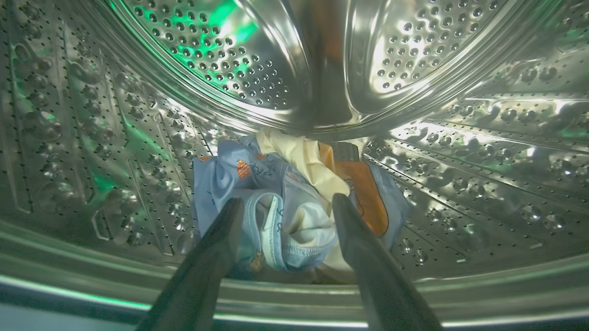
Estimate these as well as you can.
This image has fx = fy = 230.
The 3D distance between the point at (x=127, y=293) and the point at (x=103, y=281) comes to 16 mm.
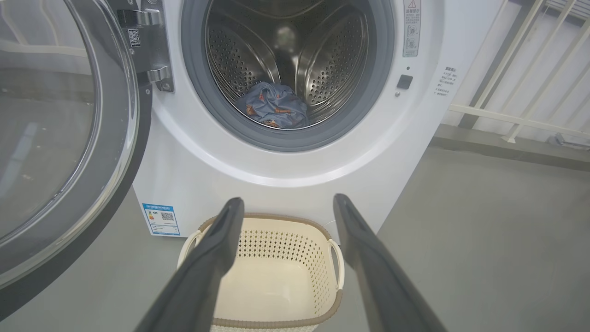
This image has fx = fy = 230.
The 3D distance between the point at (x=367, y=76) and the point at (x=254, y=114) comes to 268 mm.
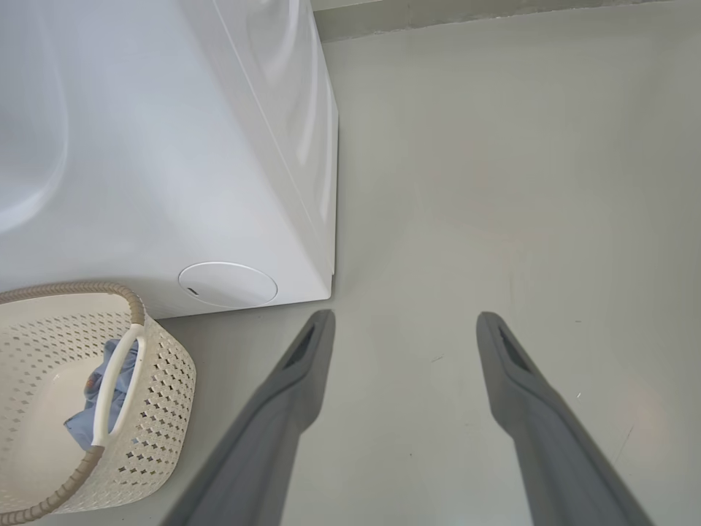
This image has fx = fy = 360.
The 3D distance between the point at (x=82, y=260) and the point at (x=610, y=286) comes to 586 mm.
